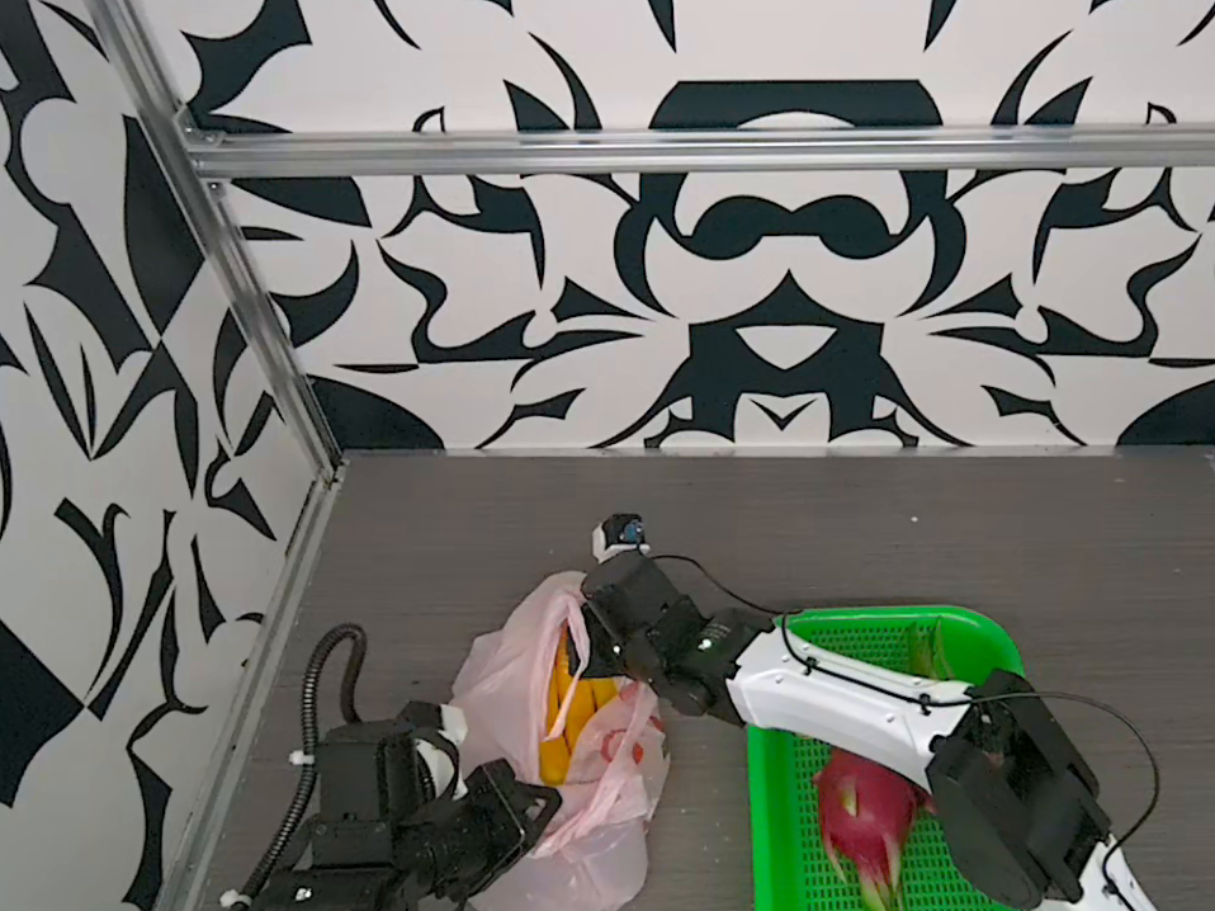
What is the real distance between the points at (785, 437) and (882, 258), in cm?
28.0
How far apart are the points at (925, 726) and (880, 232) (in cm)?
65.0
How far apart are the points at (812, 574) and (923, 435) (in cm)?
29.4
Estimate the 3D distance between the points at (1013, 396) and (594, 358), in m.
0.536
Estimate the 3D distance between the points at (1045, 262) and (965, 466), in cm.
29.2
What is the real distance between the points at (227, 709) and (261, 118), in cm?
62.0
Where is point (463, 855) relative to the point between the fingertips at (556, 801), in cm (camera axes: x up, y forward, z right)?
-0.6, -12.5, -4.2
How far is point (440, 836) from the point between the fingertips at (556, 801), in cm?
14.7
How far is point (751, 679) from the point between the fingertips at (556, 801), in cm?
23.5
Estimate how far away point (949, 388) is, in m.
1.222
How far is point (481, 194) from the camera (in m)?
1.009
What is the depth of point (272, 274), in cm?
108.2
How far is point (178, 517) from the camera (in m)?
0.973
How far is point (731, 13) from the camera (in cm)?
87.9
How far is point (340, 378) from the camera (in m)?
1.195
